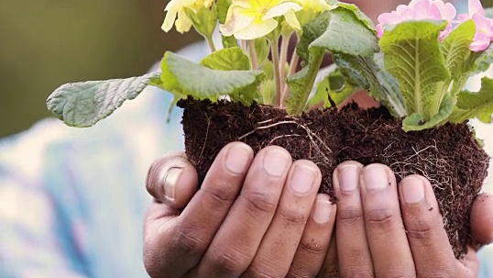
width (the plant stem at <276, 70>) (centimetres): 0.3
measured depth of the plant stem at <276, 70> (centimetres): 44.8
